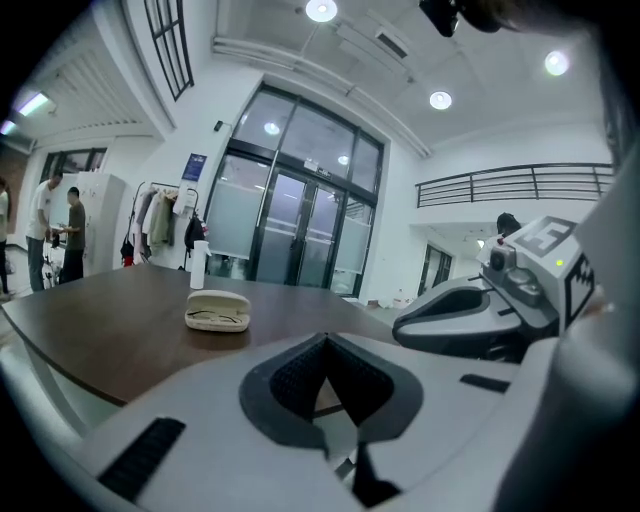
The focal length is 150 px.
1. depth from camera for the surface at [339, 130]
Depth: 297.2 centimeters.
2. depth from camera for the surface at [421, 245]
Depth: 395.9 centimeters.
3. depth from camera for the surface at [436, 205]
Depth: 314.7 centimeters.
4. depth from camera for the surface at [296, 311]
Depth: 56.3 centimeters.
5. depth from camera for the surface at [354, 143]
Depth: 314.1 centimeters.
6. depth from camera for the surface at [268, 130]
Depth: 236.0 centimeters.
